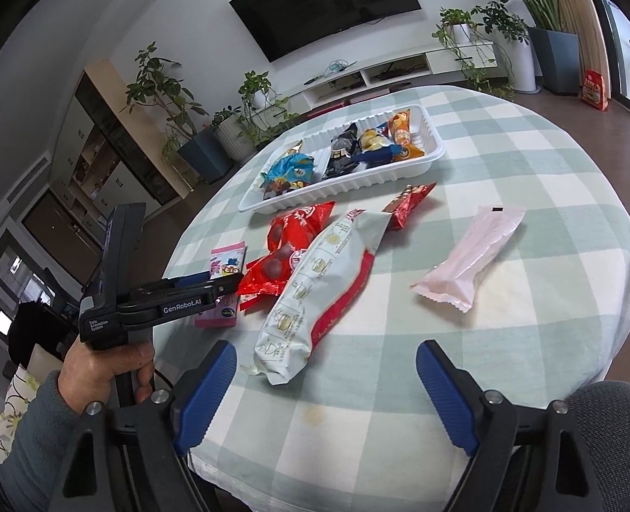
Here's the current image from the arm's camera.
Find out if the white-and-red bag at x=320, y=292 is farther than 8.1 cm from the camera Yes
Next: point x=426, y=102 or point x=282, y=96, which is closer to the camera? Point x=426, y=102
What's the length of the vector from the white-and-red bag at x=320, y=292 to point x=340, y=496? 13.4 cm
